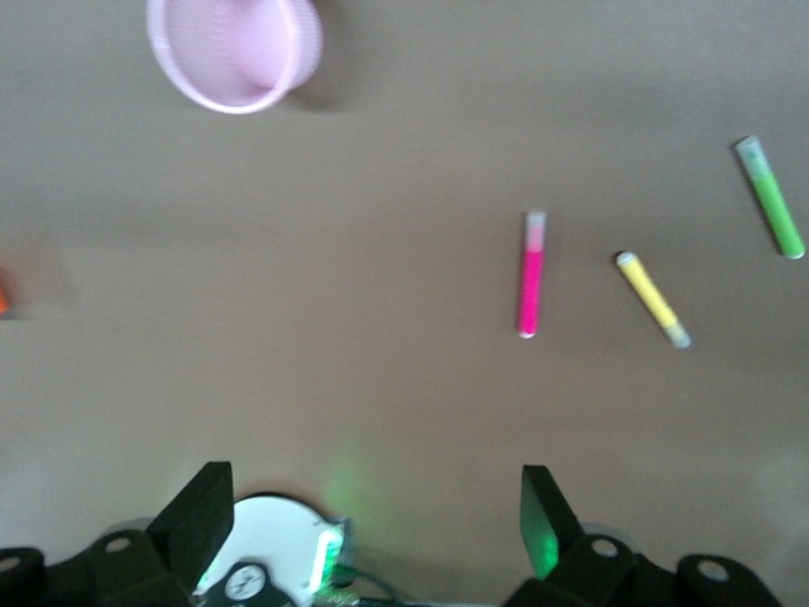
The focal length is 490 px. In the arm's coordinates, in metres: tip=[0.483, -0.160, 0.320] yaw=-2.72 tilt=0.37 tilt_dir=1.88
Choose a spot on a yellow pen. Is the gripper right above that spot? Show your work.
Yellow pen: pixel (650, 296)
Going straight down, the gripper lands at: (410, 220)
Offset right in the image ≈ 0.236 m
Offset up in the image ≈ -0.080 m
Image right, in the arm's axes = (cos(yaw), sin(yaw)) = (cos(-2.72), sin(-2.72)) = (-0.912, -0.409)
Image up, in the arm's axes = (-sin(yaw), cos(yaw)) = (0.409, -0.912)
Move = offset right · image right + offset up · image up = 0.236 · (-0.912, -0.409) + (-0.080) · (0.409, -0.912) = (-0.248, -0.024) m
New position = tip + move = (0.483, -0.160) + (-0.248, -0.024) = (0.235, -0.184) m
Distance to move = √((-0.248)² + (-0.024)²) = 0.249 m
Lined up (within 0.02 m)? 0.249 ≥ 0.02, so no
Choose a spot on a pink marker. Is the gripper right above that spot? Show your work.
Pink marker: pixel (531, 291)
Going straight down, the gripper lands at: (410, 220)
Offset right in the image ≈ 0.119 m
Offset up in the image ≈ -0.073 m
Image right, in the arm's axes = (cos(yaw), sin(yaw)) = (cos(-2.72), sin(-2.72)) = (-0.912, -0.409)
Image up, in the arm's axes = (-sin(yaw), cos(yaw)) = (0.409, -0.912)
Move = offset right · image right + offset up · image up = 0.119 · (-0.912, -0.409) + (-0.073) · (0.409, -0.912) = (-0.138, 0.018) m
New position = tip + move = (0.483, -0.160) + (-0.138, 0.018) = (0.345, -0.142) m
Distance to move = √((-0.138)² + 0.018²) = 0.139 m
Lined up (within 0.02 m)? 0.139 ≥ 0.02, so no
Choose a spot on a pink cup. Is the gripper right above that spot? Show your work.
Pink cup: pixel (234, 52)
Going straight down, the gripper lands at: (410, 220)
Offset right in the image ≈ -0.135 m
Offset up in the image ≈ 0.143 m
Image right, in the arm's axes = (cos(yaw), sin(yaw)) = (cos(-2.72), sin(-2.72)) = (-0.912, -0.409)
Image up, in the arm's axes = (-sin(yaw), cos(yaw)) = (0.409, -0.912)
Move = offset right · image right + offset up · image up = -0.135 · (-0.912, -0.409) + 0.143 · (0.409, -0.912) = (0.182, -0.075) m
New position = tip + move = (0.483, -0.160) + (0.182, -0.075) = (0.665, -0.235) m
Distance to move = √(0.182² + (-0.075)²) = 0.197 m
Lined up (within 0.02 m)? 0.197 ≥ 0.02, so no
